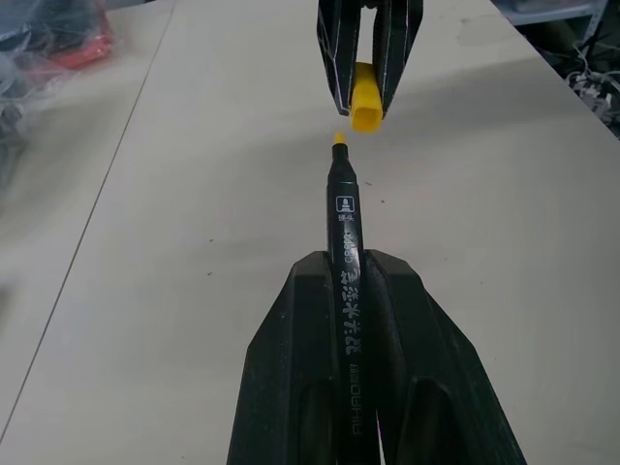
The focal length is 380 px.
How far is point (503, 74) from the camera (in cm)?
32.7
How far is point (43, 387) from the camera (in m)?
0.212
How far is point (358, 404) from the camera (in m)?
0.072
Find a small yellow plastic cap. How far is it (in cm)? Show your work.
Pixel: (366, 108)
Edges: (352, 97), (380, 97)
Size in the image = 380 - 352 = 28 px
Physical size: about 1.0 cm
Distance from the camera = focal length * physical size / size in the image = 380 * 1.0 / 28 = 13.6 cm
